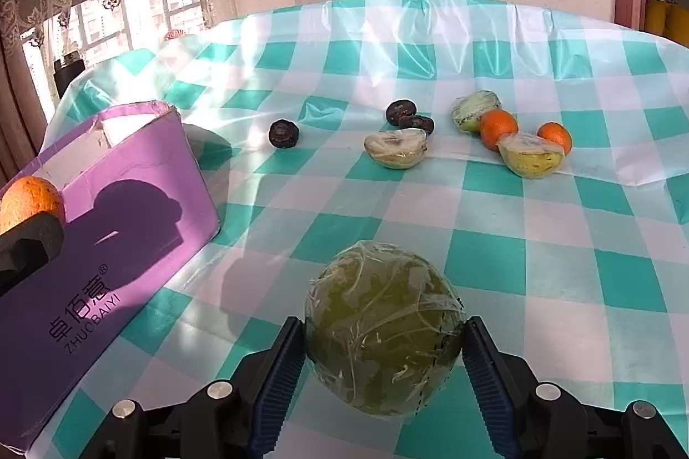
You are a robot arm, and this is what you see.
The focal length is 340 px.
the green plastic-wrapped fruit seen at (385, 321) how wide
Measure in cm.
5.3 cm
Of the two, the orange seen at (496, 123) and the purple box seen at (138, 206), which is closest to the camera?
The purple box
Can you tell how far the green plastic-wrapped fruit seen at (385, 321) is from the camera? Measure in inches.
3.8 in
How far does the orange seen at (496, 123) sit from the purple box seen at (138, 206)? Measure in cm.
32.9 cm
